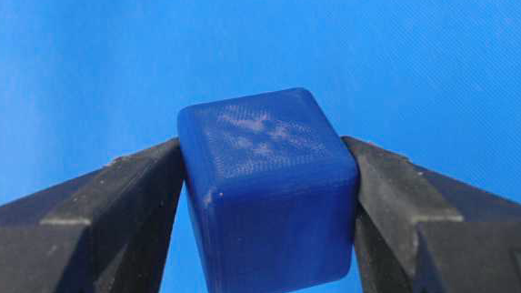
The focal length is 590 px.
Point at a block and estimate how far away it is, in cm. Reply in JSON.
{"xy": [266, 193], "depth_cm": 13.5}
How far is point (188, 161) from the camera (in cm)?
14.4
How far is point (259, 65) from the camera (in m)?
0.25
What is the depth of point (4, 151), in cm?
24.0
